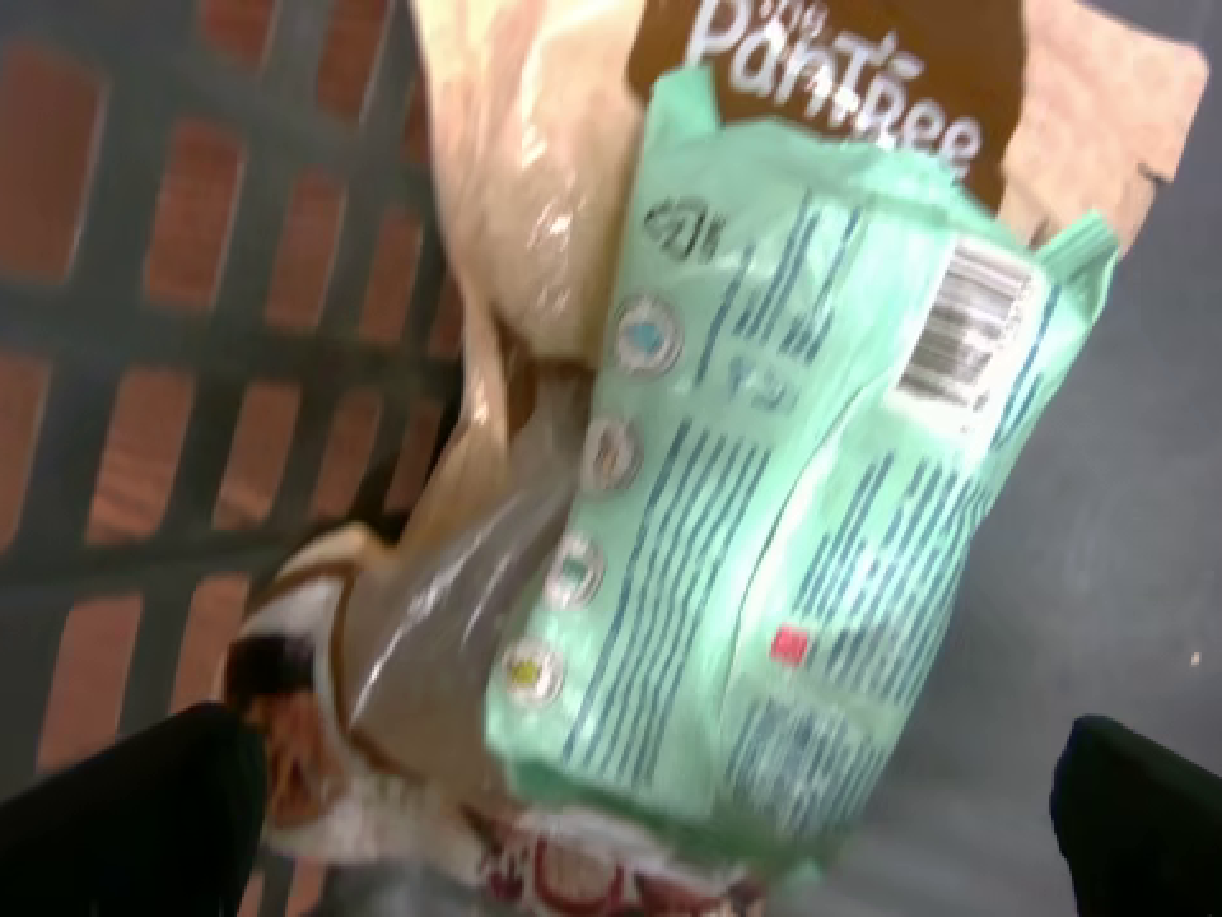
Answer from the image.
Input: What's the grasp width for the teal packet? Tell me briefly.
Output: The true width of the teal packet is 6.4 cm.
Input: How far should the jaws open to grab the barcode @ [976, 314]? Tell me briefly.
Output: The real width of the barcode @ [976, 314] is roughly 1.3 cm.
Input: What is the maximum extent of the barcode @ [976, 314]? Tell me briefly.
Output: Judging from the image, the barcode @ [976, 314] is about 2.5 cm long.
